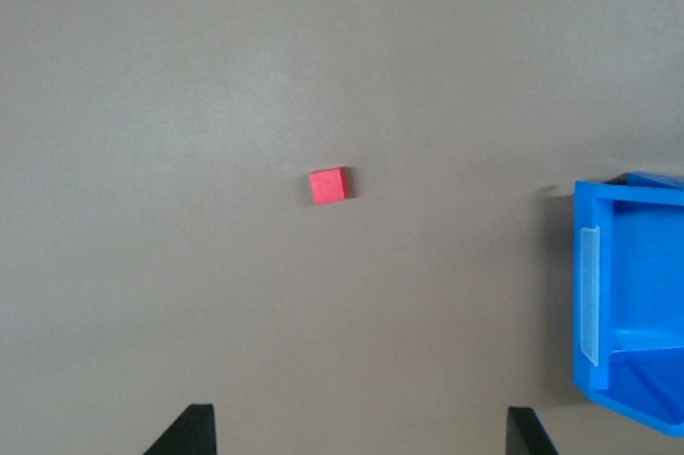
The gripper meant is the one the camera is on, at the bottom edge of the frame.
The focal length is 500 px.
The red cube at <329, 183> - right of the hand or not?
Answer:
no
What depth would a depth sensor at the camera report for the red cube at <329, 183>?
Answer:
~21.9 inches
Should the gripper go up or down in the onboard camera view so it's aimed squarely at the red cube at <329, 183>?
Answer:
up
